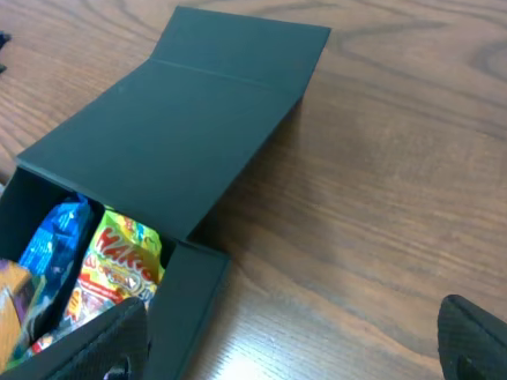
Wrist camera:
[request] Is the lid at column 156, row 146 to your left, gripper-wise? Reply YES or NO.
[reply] YES
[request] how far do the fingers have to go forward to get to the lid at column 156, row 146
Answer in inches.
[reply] 9.5 inches
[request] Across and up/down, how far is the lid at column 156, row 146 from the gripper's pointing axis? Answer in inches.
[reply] left 4.6 inches, down 1.2 inches
